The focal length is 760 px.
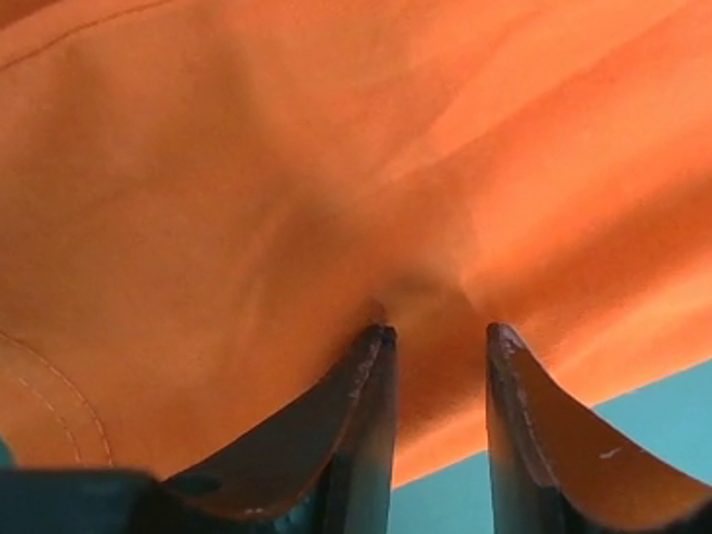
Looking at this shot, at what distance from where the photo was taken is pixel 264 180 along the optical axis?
0.436 feet

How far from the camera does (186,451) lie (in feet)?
0.526

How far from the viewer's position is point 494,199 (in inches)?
5.50

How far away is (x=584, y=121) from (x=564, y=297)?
3.6 cm

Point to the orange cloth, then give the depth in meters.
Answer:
(443,71), 0.126 meters

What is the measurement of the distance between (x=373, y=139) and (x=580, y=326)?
5.8 cm

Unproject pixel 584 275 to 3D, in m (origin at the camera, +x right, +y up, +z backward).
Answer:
(0.046, -0.002, -0.149)

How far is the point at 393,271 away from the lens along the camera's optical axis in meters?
0.146

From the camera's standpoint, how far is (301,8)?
118 mm

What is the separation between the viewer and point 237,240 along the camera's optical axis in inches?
5.45

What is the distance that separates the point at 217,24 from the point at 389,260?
5.3 centimetres

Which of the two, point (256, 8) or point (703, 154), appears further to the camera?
point (703, 154)

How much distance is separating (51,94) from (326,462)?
0.238 ft

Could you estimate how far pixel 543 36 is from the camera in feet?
0.412

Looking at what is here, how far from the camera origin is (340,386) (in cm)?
11.1

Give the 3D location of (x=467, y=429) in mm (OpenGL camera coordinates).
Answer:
(24, -35, -164)

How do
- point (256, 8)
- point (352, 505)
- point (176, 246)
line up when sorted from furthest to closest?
point (176, 246) > point (256, 8) > point (352, 505)

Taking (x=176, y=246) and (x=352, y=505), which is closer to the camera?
(x=352, y=505)
